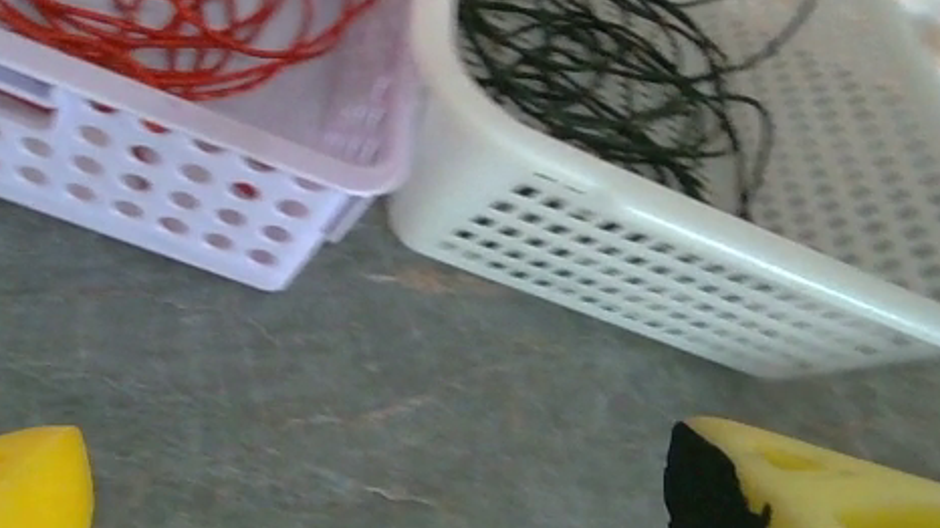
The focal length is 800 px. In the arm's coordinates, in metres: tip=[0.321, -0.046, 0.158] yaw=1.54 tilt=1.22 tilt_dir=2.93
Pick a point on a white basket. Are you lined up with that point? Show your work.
White basket: pixel (636, 260)
Going straight down, the gripper lands: below the picture
Gap right in the picture: about 0.135 m
Gap up in the picture: about 0.120 m
Picture right, in the arm's axes = (cos(yaw), sin(yaw)) = (cos(1.54), sin(1.54)) = (0.031, 1.000)
Picture up, in the arm's axes = (-sin(yaw), cos(yaw)) = (-1.000, 0.031)
Move = gap right * picture right + gap up * picture up = 0.135 * (0.031, 1.000) + 0.120 * (-1.000, 0.031) = (-0.116, 0.139) m
Goal = tip + move = (0.321, -0.046) + (-0.116, 0.139) = (0.205, 0.093) m
Length of the move = sqrt((-0.116)^2 + 0.139^2) = 0.181 m
Lined up (within 0.02 m)? 0.181 >= 0.02, so no
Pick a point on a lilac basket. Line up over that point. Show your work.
Lilac basket: pixel (134, 180)
Going straight down, the gripper lands: below the picture
Gap right in the picture: about -0.028 m
Gap up in the picture: about 0.117 m
Picture right, in the arm's axes = (cos(yaw), sin(yaw)) = (cos(1.54), sin(1.54)) = (0.031, 1.000)
Picture up, in the arm's axes = (-sin(yaw), cos(yaw)) = (-1.000, 0.031)
Move = gap right * picture right + gap up * picture up = -0.028 * (0.031, 1.000) + 0.117 * (-1.000, 0.031) = (-0.118, -0.024) m
Goal = tip + move = (0.321, -0.046) + (-0.118, -0.024) = (0.203, -0.070) m
Length of the move = sqrt((-0.118)^2 + (-0.024)^2) = 0.120 m
Lined up before the move (within 0.02 m)? 0.120 >= 0.02, so no
